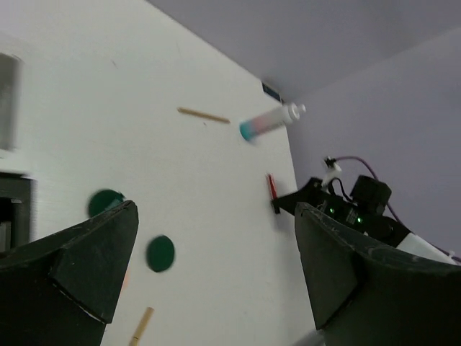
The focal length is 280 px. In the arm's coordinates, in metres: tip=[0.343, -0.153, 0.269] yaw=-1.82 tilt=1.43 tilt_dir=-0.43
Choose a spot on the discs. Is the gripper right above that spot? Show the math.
Discs: at (160, 253)
Where the gripper would land: (29, 257)
Gap right in the image ~ 0.164 m
Gap up in the image ~ 0.028 m
Image right, in the arm's axes = (cos(yaw), sin(yaw)) = (cos(-1.82), sin(-1.82)) = (-0.247, -0.969)
Image up, in the arm's axes = (-sin(yaw), cos(yaw)) = (0.969, -0.247)
Move = gap right * image right + gap up * image up = 0.164 * (-0.247, -0.969) + 0.028 * (0.969, -0.247) = (-0.013, -0.166) m
Goal = tip + move = (0.343, -0.153) + (-0.013, -0.166) = (0.330, -0.319) m
Length of the move = sqrt((-0.013)**2 + (-0.166)**2) = 0.167 m
Lined up (within 0.02 m)? 0.167 >= 0.02, so no
